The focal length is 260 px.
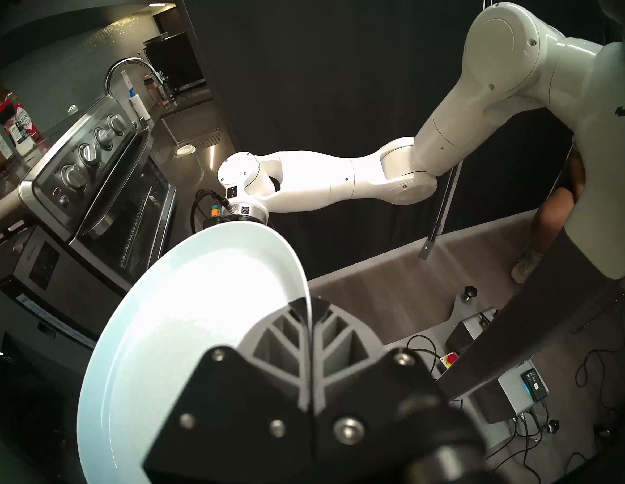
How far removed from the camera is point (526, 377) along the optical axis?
722 mm

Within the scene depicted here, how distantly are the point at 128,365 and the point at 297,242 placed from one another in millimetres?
1056

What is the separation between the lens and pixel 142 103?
1357 millimetres

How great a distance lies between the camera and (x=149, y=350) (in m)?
0.164

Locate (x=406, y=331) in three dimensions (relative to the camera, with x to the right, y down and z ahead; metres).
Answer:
(0.461, 0.439, 1.234)

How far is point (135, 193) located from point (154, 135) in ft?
3.326

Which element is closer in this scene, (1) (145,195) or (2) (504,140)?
(1) (145,195)

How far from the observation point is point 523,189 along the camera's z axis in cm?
134.8

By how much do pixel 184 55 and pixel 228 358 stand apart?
6.747 ft

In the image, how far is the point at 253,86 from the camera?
621 mm

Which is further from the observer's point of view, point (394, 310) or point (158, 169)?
point (394, 310)

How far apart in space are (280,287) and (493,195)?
1.577 meters

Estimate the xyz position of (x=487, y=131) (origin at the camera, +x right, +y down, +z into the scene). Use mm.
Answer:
(252, -158, 337)

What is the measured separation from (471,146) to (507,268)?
4.373 feet

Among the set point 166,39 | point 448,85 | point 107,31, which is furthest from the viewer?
point 166,39

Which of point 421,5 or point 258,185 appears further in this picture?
point 421,5

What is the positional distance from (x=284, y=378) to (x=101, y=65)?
1.749 m

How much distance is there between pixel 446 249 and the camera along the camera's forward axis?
4.954 ft

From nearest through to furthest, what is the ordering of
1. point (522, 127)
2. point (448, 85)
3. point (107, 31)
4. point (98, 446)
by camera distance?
point (98, 446) → point (448, 85) → point (522, 127) → point (107, 31)

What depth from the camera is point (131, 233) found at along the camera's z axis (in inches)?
18.91

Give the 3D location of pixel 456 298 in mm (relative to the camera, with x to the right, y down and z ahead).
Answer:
(682, 270, 1180)

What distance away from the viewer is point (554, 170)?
128.4 cm

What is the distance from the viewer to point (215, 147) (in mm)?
1000
